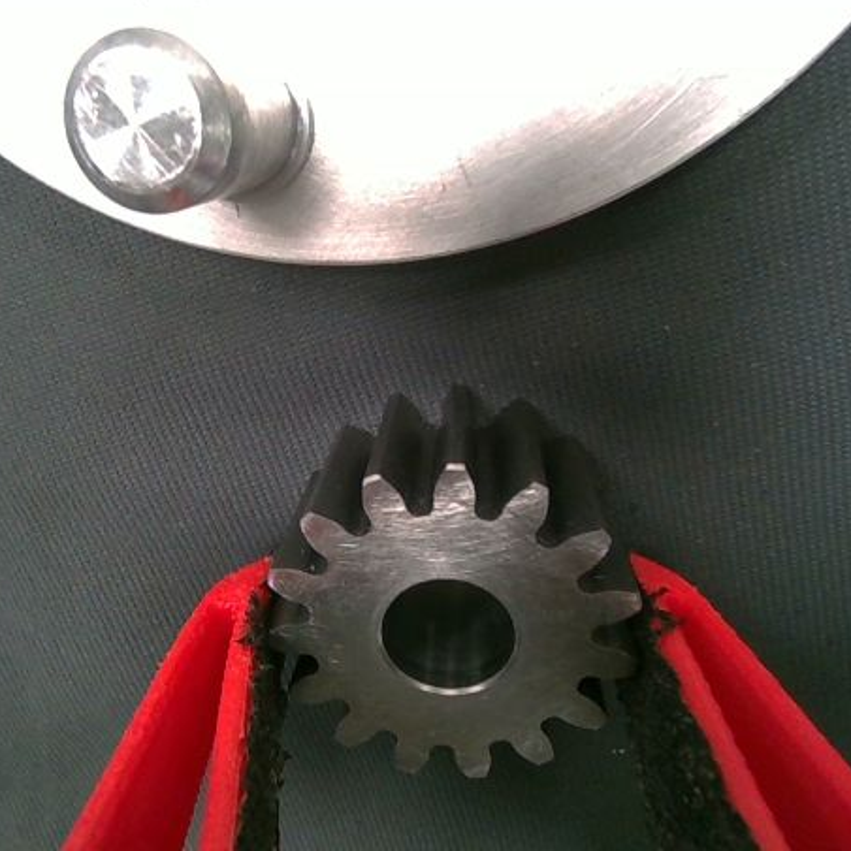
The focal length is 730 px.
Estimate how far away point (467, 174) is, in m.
0.079
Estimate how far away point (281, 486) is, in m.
0.101
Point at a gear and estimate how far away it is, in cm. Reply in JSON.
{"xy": [435, 569], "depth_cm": 7.7}
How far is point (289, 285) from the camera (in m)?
0.092
